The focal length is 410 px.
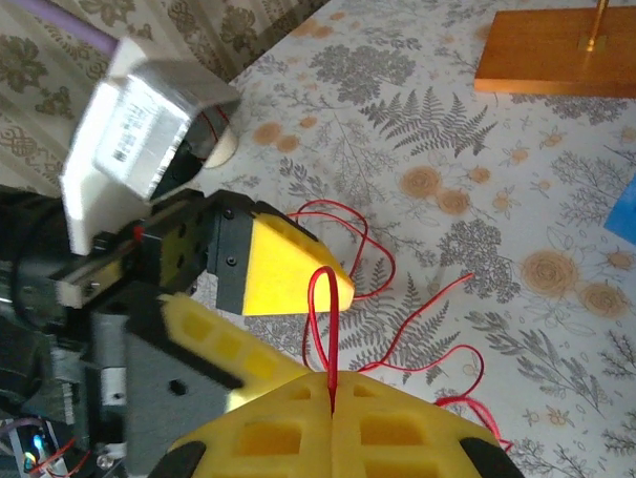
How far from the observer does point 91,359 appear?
129mm

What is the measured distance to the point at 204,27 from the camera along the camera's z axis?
2.029 feet

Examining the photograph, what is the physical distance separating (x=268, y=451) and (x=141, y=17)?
2.089 feet

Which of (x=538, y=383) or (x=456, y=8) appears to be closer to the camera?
(x=538, y=383)

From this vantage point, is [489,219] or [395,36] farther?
[395,36]

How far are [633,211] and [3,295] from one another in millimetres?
360

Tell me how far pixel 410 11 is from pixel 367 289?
16.64 inches

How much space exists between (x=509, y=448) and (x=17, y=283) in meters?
0.303

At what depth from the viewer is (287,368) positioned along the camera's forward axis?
0.131m

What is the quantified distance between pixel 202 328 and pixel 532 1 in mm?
579

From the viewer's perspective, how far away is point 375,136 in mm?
465

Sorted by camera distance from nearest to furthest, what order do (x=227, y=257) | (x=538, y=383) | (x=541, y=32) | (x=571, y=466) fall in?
(x=227, y=257)
(x=571, y=466)
(x=538, y=383)
(x=541, y=32)

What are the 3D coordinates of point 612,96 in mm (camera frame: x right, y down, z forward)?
(290, -141, 392)

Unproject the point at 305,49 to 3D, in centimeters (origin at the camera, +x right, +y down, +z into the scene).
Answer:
(-1.8, -27.5, 59.4)

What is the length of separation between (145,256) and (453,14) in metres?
0.541

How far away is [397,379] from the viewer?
324 millimetres

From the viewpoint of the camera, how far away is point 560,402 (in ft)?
0.924

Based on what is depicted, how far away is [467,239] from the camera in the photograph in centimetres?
36.6

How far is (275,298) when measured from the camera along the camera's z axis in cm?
21.5

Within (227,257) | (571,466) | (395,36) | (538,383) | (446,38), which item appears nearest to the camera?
(227,257)

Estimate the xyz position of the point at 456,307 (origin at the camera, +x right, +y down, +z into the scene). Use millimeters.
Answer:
(115, 57, 338)

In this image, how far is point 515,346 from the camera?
0.309 metres

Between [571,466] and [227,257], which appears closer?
[227,257]
